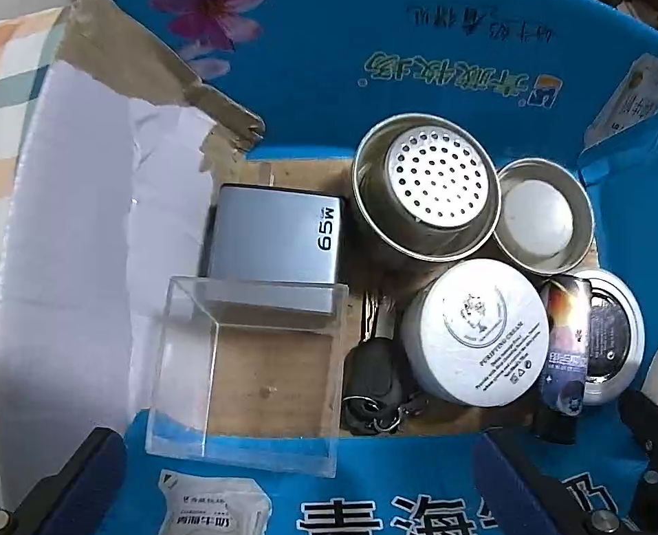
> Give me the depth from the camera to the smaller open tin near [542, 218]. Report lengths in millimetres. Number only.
203
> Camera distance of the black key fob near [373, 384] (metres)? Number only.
0.189
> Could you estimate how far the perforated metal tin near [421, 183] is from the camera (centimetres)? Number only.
16.7
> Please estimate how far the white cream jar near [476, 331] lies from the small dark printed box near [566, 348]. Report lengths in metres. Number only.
0.048
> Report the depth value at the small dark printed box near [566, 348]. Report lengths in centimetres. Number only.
17.4
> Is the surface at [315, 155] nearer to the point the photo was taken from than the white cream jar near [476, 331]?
Nope.
